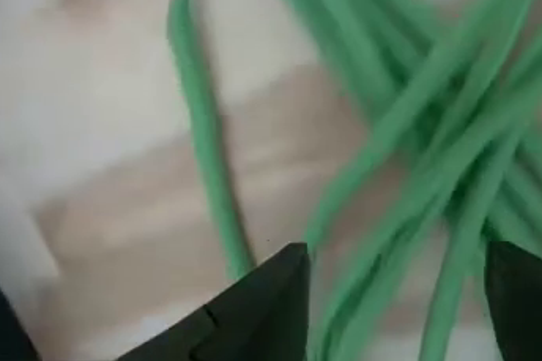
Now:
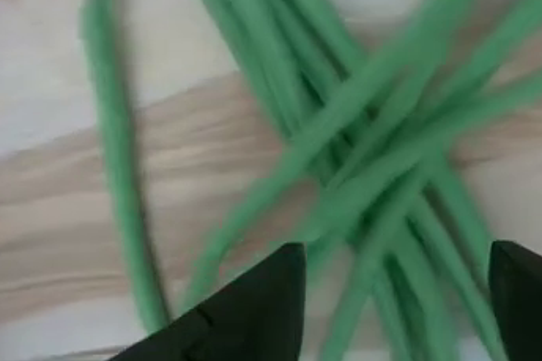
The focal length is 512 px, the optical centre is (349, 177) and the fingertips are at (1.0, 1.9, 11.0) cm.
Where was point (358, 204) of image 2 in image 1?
[452, 174]
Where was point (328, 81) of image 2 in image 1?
[411, 56]
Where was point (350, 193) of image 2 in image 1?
[445, 163]
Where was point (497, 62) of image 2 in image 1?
out of view
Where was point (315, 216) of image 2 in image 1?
[412, 190]
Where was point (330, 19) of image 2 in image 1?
out of view
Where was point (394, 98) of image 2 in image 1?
[479, 63]
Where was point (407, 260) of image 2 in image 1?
[505, 227]
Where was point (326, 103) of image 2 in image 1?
[410, 79]
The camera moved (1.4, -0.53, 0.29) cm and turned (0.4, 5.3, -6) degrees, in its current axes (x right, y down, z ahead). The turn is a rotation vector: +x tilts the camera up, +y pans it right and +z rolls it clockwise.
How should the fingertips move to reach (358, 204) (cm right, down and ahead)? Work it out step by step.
In image 1: (452, 174)
Lens distortion: small
Corrected for the turn = (452, 174) rotated by (-0.4, -5.3, 6) degrees = (403, 186)
Shift in x = 403 - 358 = 45 px
Pixels from centre = 403 - 349 = 54 px
Depth = (focal length * move right - pixels from centre * move ahead) / shift = (512 * 1.4 - 54 * 0.29) / 45 = (716.8 - 15.66) / 45 = 701.14 / 45 = 15.6 cm
Right of the camera = (x - centre x) * depth / focal length = (358 - 349) * 15.6 / 512 = 0.3 cm
Down from the camera = (y - centre y) * depth / focal length = (204 - 177) * 15.6 / 512 = 0.8 cm
Offset = (right, down, depth) - fingertips = (0.3, 0.8, 15.6) - (1.0, 1.9, 11.0) = (-0.7, -1.1, 4.6) cm
If I closed now, would that point be between the fingertips? no
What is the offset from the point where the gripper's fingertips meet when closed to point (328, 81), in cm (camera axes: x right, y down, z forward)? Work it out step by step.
In image 1: (411, 56)
Lens distortion: small
Corrected for the turn = (411, 56) rotated by (-0.4, -5.3, 6) degrees = (375, 65)
Shift in x = 375 - 328 = 47 px
Pixels from centre = 375 - 349 = 26 px
Depth = (focal length * move right - pixels from centre * move ahead) / shift = (512 * 1.4 - 26 * 0.29) / 47 = (716.8 - 7.54) / 47 = 709.26 / 47 = 15.1 cm
Right of the camera = (x - centre x) * depth / focal length = (328 - 349) * 15.1 / 512 = -0.6 cm
Down from the camera = (y - centre y) * depth / focal length = (81 - 177) * 15.1 / 512 = -2.8 cm
Offset = (right, down, depth) - fingertips = (-0.6, -2.8, 15.1) - (1.0, 1.9, 11.0) = (-1.6, -4.7, 4.1) cm
If I closed now, would that point be between the fingertips? no
